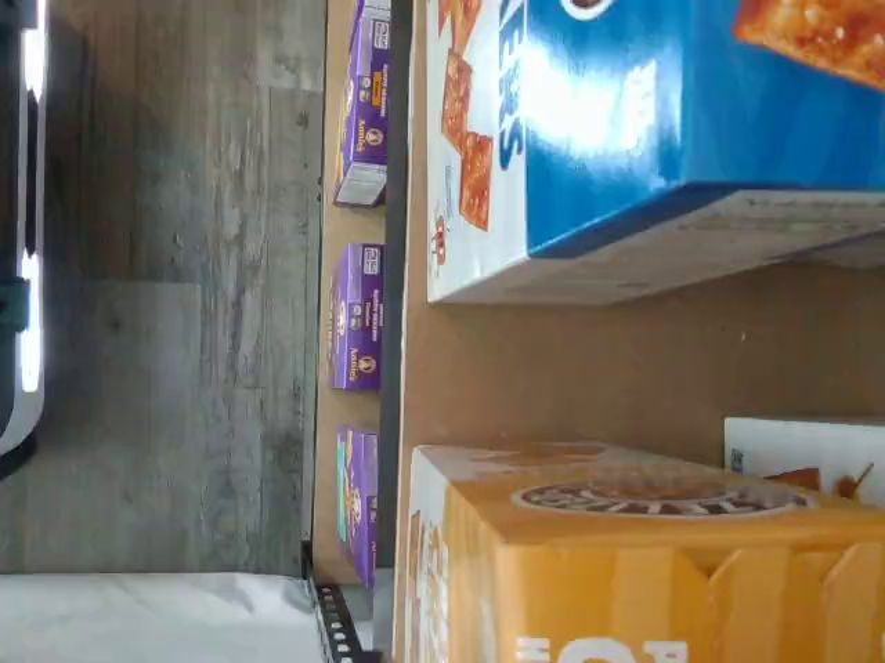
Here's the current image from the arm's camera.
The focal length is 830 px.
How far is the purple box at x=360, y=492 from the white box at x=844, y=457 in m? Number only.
0.56
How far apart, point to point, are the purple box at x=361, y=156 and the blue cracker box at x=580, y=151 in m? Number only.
0.64
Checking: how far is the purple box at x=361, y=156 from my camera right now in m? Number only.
0.79
